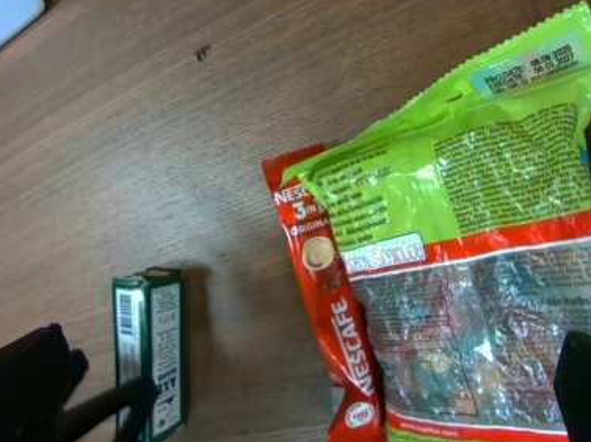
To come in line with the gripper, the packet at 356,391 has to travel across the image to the left.
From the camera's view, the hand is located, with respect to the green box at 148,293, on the right.
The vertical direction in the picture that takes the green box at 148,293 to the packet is down.
